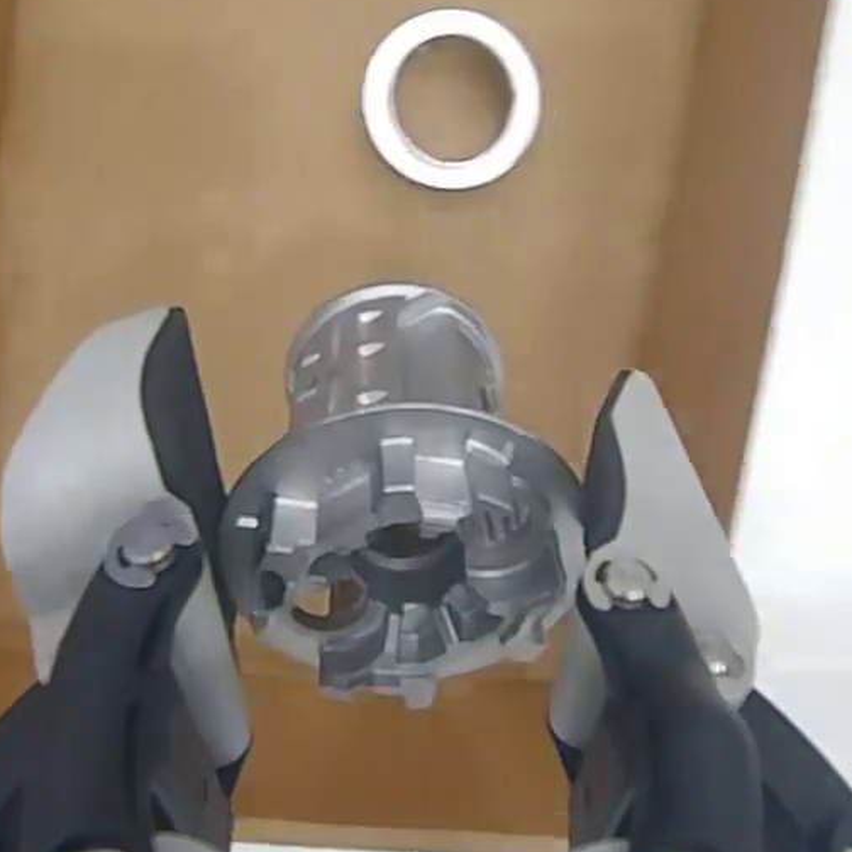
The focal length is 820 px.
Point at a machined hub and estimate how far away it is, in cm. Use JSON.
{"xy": [398, 420], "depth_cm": 11.0}
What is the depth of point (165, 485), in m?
0.105
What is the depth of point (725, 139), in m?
0.224
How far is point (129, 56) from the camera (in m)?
0.232
